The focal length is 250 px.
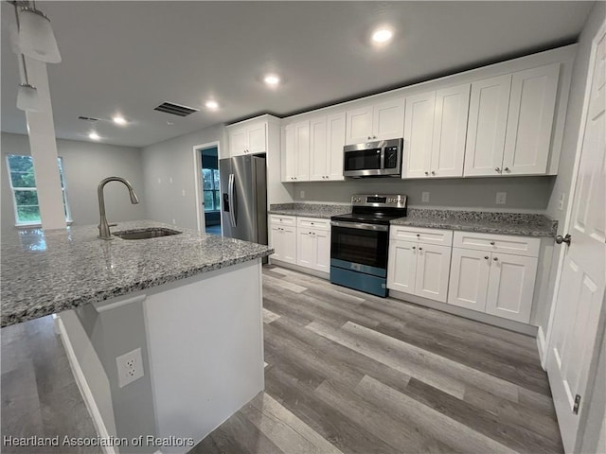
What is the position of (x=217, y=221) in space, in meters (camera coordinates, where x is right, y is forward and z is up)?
(-3.16, 9.11, 0.19)

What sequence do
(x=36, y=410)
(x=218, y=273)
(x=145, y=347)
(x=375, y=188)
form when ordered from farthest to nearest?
(x=375, y=188) > (x=36, y=410) > (x=218, y=273) > (x=145, y=347)

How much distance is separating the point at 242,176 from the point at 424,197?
2.62 metres

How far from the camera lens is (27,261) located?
41.7 inches

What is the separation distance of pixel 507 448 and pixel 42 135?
11.7 ft

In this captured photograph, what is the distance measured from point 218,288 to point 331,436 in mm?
949

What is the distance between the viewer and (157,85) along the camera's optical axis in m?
2.83

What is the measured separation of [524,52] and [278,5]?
211 cm

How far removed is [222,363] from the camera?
1.27 meters

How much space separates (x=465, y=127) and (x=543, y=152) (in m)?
0.65

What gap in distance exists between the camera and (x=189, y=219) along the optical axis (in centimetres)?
561

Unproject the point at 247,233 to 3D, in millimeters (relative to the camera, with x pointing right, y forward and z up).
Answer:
(-886, 3951, -98)

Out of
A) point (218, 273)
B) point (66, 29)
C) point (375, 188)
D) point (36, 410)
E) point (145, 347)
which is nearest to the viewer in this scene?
point (145, 347)

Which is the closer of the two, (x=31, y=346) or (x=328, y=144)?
(x=31, y=346)

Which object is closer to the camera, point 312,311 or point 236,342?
point 236,342

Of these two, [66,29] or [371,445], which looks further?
[66,29]

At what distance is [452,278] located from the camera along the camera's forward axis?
2.40 metres

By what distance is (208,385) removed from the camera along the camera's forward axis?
4.02 ft

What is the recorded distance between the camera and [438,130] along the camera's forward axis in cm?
256

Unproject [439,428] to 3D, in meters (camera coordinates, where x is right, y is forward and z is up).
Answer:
(0.71, 1.29, -1.06)

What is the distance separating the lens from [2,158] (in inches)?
197

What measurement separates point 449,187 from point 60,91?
4750mm

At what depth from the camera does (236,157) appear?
13.1 ft
